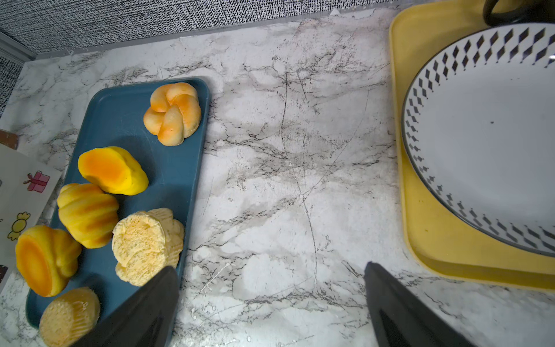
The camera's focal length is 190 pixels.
To slide the patterned plate seen at (478,107) away from the centre of the photo, which side of it should I push, left or right?
Answer: left
If this photo were mirrored side-to-side, on which side of centre would the patterned plate seen at (478,107) be: left or right?
Answer: left
